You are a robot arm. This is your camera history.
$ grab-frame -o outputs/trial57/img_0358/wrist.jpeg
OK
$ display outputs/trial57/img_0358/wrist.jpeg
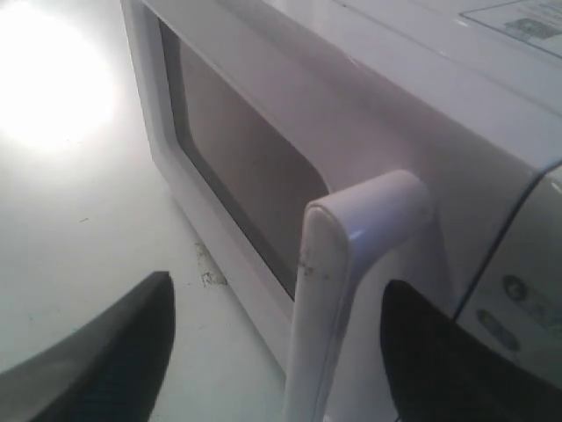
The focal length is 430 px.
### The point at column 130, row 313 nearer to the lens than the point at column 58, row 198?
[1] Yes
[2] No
[1]

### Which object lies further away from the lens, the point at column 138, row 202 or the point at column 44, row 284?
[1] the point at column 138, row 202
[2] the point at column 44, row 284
[1]

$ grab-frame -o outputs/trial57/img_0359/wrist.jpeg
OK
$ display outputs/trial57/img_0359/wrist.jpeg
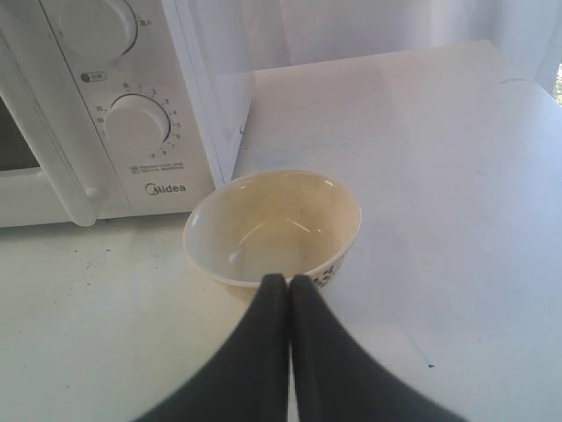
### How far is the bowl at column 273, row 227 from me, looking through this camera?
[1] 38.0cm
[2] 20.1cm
[1]

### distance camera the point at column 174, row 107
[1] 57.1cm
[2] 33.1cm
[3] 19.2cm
[2]

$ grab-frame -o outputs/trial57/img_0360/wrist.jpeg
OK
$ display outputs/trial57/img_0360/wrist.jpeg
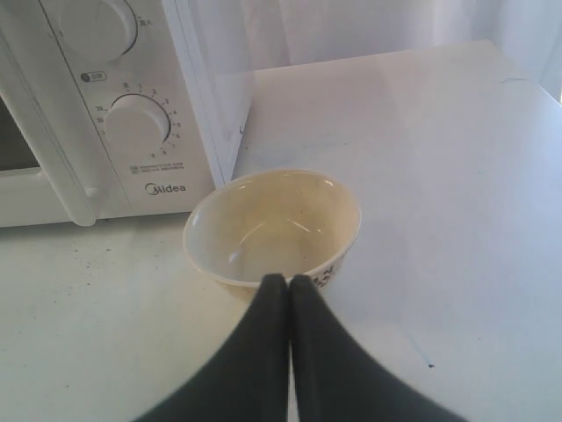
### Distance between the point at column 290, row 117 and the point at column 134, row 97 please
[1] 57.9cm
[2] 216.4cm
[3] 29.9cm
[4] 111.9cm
[3]

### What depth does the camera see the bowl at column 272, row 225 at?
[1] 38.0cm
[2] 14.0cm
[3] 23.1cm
[1]

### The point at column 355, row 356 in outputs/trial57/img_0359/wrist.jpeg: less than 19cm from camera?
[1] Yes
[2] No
[1]

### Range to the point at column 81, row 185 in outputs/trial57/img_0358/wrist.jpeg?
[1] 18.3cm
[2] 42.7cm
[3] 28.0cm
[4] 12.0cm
[2]

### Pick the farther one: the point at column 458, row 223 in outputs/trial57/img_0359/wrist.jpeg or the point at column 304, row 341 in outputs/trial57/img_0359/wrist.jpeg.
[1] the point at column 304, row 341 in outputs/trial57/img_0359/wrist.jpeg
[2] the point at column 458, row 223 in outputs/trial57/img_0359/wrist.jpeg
[2]

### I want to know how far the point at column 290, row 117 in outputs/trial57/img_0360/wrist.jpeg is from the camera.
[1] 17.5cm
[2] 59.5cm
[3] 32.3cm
[2]

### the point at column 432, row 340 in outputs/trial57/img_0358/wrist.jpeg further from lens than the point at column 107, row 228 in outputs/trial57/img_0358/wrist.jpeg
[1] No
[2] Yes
[1]

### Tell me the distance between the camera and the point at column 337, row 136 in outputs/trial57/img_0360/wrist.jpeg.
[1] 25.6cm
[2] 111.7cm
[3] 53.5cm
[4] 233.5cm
[3]

